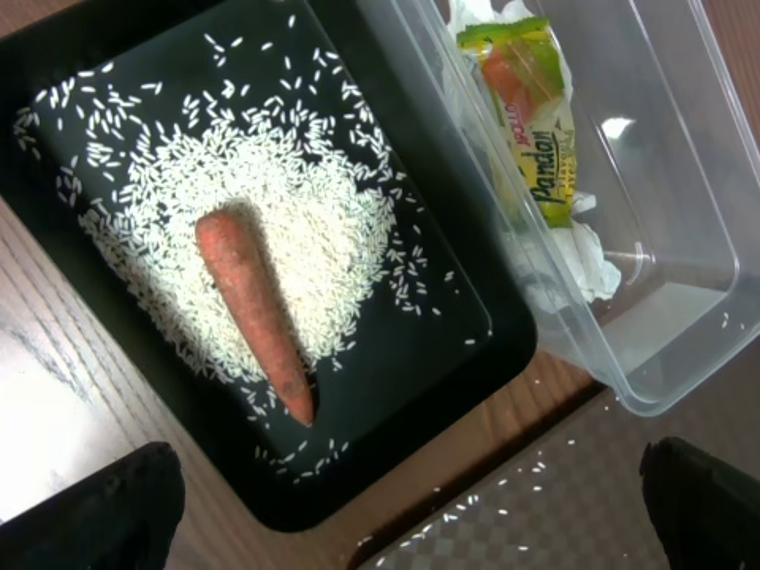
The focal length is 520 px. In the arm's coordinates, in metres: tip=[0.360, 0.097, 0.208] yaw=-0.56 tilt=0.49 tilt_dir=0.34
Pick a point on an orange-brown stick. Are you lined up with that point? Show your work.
Orange-brown stick: at (255, 309)
Where the gripper would land: (290, 315)
Offset right in the image: about -0.020 m
Offset up in the image: about 0.007 m
Image right, in the arm's axes = (cos(yaw), sin(yaw)) = (cos(-0.56), sin(-0.56)) = (0.847, -0.531)
Image up, in the arm's axes = (-sin(yaw), cos(yaw)) = (0.531, 0.847)
Move = offset right * image right + offset up * image up = -0.020 * (0.847, -0.531) + 0.007 * (0.531, 0.847) = (-0.013, 0.017) m
New position = tip + move = (0.360, 0.097) + (-0.013, 0.017) = (0.347, 0.114) m
Distance to move = sqrt((-0.013)^2 + 0.017^2) = 0.021 m
Lined up (within 0.02 m)? 0.021 >= 0.02, so no
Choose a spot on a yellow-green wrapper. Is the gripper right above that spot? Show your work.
Yellow-green wrapper: at (534, 135)
Where the gripper would land: (290, 315)
Offset right in the image: about 0.130 m
Offset up in the image: about 0.103 m
Image right, in the arm's axes = (cos(yaw), sin(yaw)) = (cos(-0.56), sin(-0.56)) = (0.847, -0.531)
Image up, in the arm's axes = (-sin(yaw), cos(yaw)) = (0.531, 0.847)
Move = offset right * image right + offset up * image up = 0.130 * (0.847, -0.531) + 0.103 * (0.531, 0.847) = (0.165, 0.018) m
New position = tip + move = (0.360, 0.097) + (0.165, 0.018) = (0.525, 0.115) m
Distance to move = sqrt(0.165^2 + 0.018^2) = 0.166 m
Lined up (within 0.02 m)? 0.166 >= 0.02, so no
